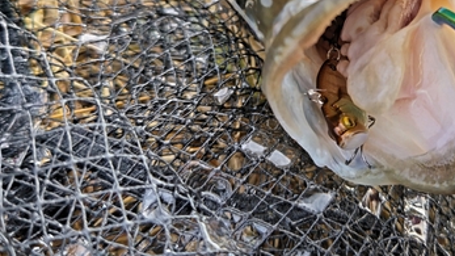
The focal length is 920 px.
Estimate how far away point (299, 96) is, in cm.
32.5
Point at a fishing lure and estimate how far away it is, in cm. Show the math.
Pixel: (340, 108)
Edge pixels: (328, 51), (367, 163)
Size in the image = √((367 − 328)² + (163 − 51)²) = 119 px
Actual size ≈ 4.2 cm
Depth = focal length × actual size / size in the image = 920 × 4.2 / 119 = 32.5 cm
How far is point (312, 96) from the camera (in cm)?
32.6
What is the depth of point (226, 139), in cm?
37.2
